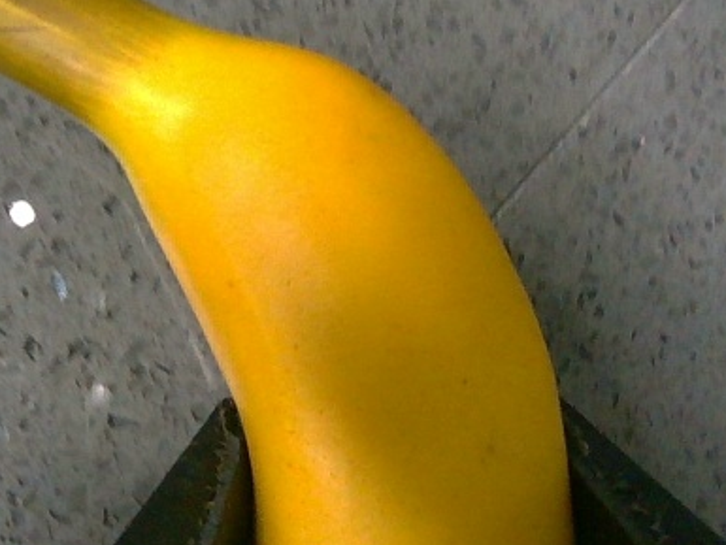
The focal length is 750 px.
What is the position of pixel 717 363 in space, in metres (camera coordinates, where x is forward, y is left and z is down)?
(0.134, -0.060, 0.015)

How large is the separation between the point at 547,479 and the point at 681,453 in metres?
0.061

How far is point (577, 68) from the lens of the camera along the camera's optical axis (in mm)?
132

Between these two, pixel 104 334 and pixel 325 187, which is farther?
pixel 104 334

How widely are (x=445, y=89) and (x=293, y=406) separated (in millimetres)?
68

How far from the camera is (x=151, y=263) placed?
10.8 centimetres

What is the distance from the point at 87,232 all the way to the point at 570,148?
3.15 inches

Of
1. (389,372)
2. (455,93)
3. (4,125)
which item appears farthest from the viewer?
(455,93)

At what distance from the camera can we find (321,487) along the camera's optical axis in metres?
0.075

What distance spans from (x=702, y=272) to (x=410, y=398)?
0.268ft

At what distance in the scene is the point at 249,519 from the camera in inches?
3.28

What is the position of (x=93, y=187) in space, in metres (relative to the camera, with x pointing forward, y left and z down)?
(0.106, 0.039, -0.012)

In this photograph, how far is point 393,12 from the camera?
0.402 feet

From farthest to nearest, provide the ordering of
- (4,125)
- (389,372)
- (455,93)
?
(455,93) > (4,125) > (389,372)

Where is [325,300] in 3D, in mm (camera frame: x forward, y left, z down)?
(76, 4, 3)

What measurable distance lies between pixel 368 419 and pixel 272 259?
1.9cm

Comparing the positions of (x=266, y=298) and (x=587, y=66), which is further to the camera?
(x=587, y=66)

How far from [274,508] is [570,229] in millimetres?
74

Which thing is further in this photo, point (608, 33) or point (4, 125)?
point (608, 33)

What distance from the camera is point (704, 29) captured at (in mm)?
141

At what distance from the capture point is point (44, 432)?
10.1 centimetres

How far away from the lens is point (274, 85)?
81 mm

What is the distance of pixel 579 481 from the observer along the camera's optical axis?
0.082 metres
